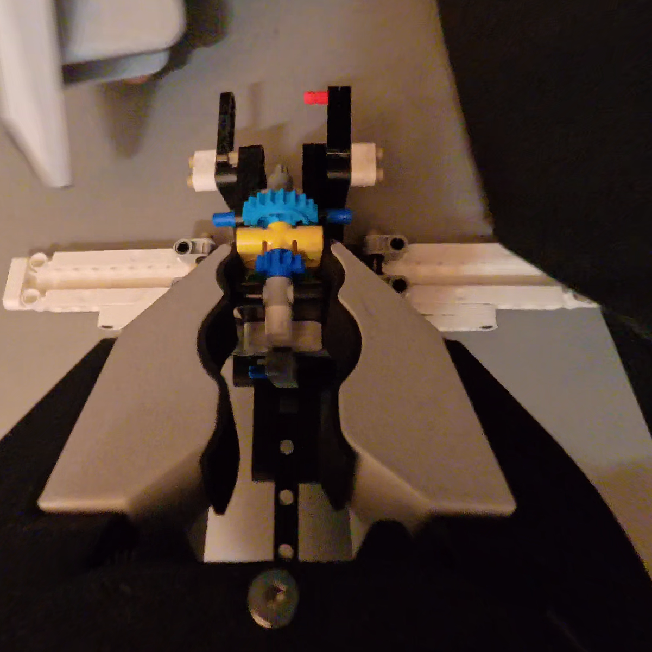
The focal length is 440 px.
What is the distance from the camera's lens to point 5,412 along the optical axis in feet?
0.56

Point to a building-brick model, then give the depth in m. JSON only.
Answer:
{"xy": [285, 343], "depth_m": 0.119}

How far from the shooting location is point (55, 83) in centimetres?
12.2

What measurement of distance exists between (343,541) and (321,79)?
0.19m

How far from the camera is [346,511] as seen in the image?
168 millimetres

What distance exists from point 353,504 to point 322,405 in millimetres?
71

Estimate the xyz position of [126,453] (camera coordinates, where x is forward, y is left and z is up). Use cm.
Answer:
(6.9, 3.3, -2.0)

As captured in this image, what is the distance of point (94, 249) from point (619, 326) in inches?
8.31

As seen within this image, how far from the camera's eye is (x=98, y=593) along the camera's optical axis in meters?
0.05

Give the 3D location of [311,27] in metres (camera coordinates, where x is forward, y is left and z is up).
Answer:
(0.189, 0.008, 0.135)

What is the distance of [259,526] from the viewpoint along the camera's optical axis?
166 mm

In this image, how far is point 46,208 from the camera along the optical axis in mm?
180

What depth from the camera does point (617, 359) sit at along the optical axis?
17.4 centimetres

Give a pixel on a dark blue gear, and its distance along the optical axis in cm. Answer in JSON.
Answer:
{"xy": [277, 264], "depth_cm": 11.7}

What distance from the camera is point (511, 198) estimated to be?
0.530 feet

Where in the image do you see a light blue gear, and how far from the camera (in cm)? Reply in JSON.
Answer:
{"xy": [280, 207], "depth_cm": 11.9}

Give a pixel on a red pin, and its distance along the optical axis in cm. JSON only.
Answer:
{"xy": [315, 97], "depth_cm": 15.0}
